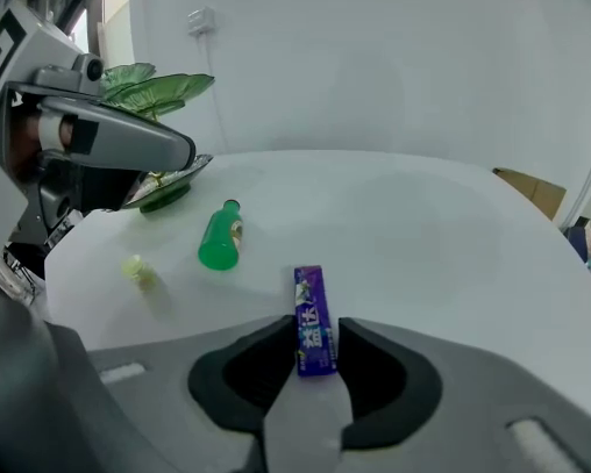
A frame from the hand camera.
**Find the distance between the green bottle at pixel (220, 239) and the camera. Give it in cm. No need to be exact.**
15

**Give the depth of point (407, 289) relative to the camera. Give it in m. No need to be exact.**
0.12

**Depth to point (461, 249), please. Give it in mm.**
134

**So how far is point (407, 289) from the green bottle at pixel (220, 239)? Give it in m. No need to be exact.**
0.16

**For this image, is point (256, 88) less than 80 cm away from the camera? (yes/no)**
Yes.

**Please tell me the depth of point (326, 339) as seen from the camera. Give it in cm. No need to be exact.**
10

